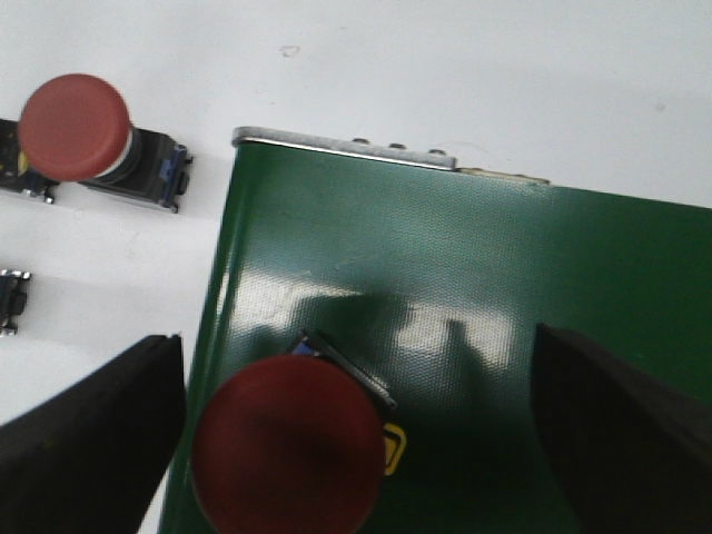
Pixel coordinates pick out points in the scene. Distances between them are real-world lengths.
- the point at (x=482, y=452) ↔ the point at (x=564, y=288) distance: 6.1 cm
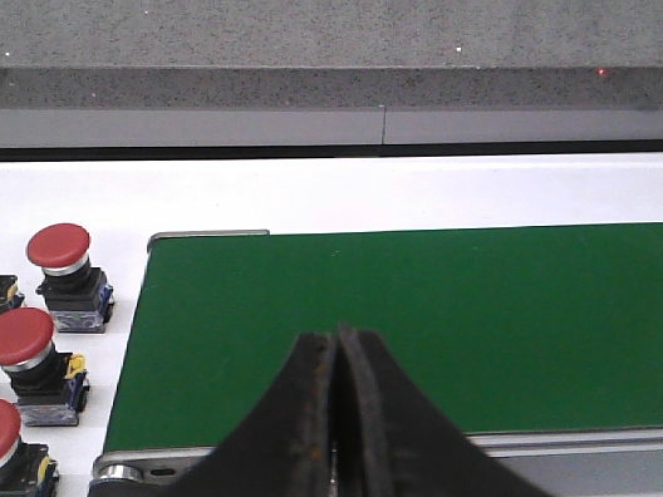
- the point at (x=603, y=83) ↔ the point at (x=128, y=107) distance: 41.8 cm
